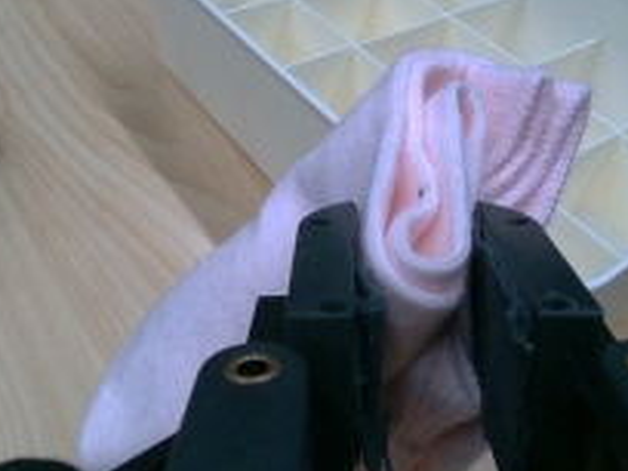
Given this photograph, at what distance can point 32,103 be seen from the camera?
1.183 feet

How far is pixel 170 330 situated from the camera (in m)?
0.135

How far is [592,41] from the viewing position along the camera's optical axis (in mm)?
340

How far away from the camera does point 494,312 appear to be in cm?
8.1

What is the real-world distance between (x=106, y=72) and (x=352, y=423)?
350 mm

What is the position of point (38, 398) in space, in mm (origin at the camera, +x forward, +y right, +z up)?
(246, -98, -58)

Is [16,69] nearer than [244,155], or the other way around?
[244,155]

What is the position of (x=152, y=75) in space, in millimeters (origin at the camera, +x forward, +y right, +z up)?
(383, -91, 91)

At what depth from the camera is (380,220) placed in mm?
89

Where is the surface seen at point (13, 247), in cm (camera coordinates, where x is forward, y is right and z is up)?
(29.3, -12.7, -0.5)

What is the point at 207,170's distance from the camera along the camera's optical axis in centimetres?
33.1

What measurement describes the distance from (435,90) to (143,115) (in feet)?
0.930

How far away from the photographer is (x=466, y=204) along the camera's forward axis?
9.0 centimetres

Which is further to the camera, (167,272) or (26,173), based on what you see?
(26,173)

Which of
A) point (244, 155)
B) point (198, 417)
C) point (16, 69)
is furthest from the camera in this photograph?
point (16, 69)

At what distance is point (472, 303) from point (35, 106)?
0.325m

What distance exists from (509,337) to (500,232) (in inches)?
0.71

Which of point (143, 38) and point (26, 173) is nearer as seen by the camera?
point (26, 173)

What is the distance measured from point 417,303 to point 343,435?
0.021 m

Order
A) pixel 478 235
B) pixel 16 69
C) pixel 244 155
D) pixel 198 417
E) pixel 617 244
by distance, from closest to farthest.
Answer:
pixel 198 417 < pixel 478 235 < pixel 617 244 < pixel 244 155 < pixel 16 69

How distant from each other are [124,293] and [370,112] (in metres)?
0.202

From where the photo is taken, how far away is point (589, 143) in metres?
0.302

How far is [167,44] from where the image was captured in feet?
1.175
